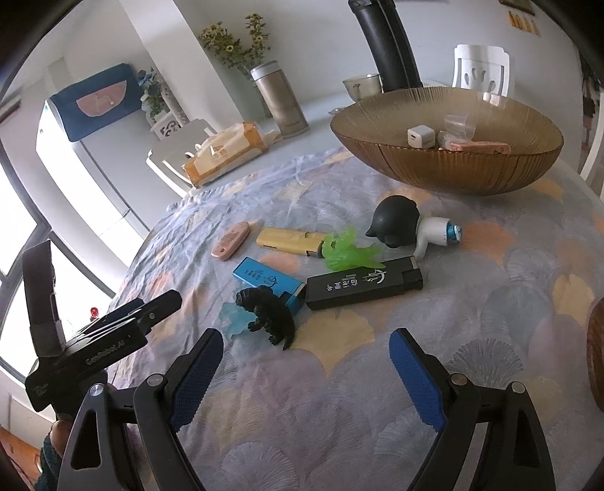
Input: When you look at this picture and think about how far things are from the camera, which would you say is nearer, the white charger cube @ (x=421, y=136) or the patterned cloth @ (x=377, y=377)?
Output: the patterned cloth
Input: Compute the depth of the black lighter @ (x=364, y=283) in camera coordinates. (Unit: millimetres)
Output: 153 mm
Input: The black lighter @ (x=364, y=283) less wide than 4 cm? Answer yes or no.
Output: yes
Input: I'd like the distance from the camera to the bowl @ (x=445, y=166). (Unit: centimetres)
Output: 12.3 cm
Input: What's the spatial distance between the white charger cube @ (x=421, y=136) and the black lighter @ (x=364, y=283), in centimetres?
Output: 21.6 cm
